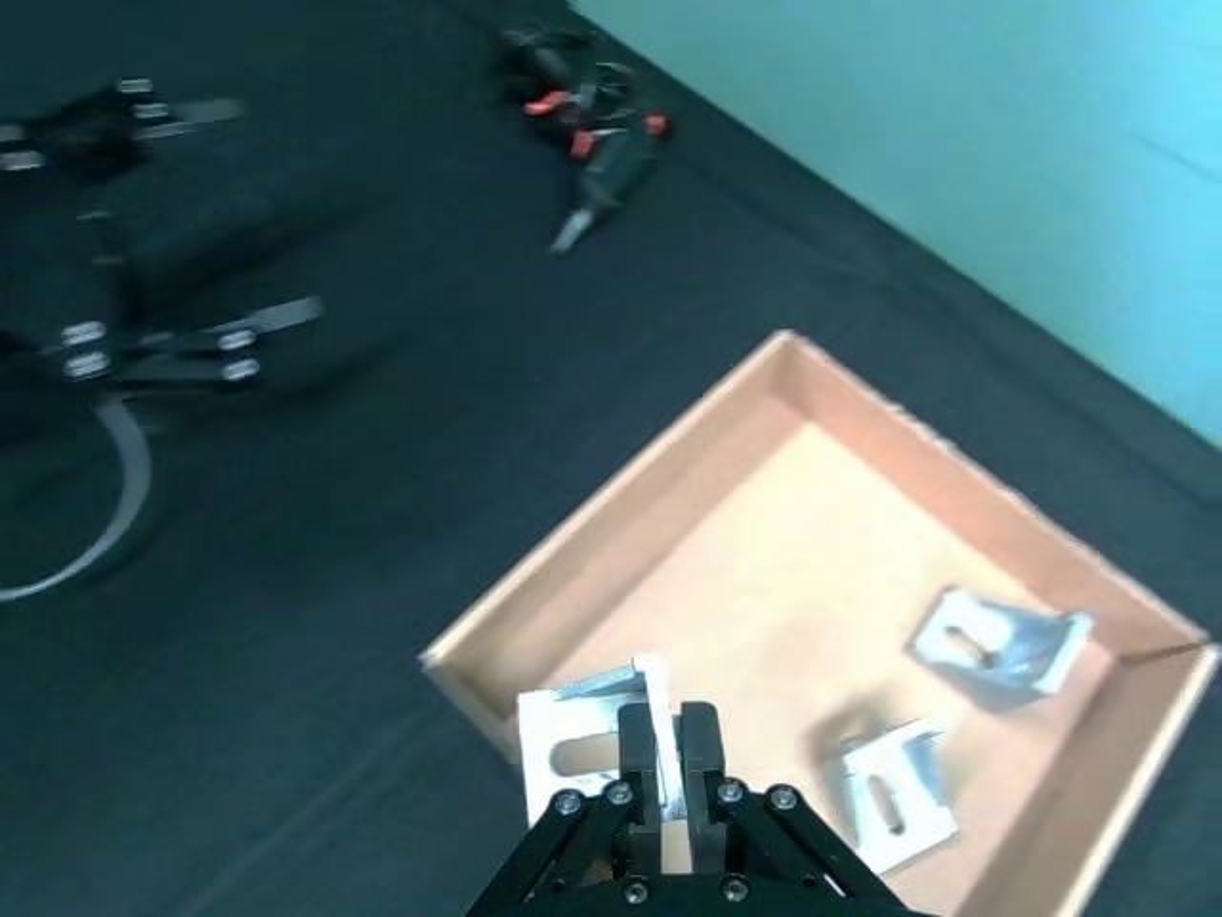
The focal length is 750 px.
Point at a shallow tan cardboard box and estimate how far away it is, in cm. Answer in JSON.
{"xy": [774, 545], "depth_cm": 31.9}
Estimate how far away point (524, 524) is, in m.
0.321
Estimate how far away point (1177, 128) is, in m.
0.521
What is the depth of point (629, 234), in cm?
40.3
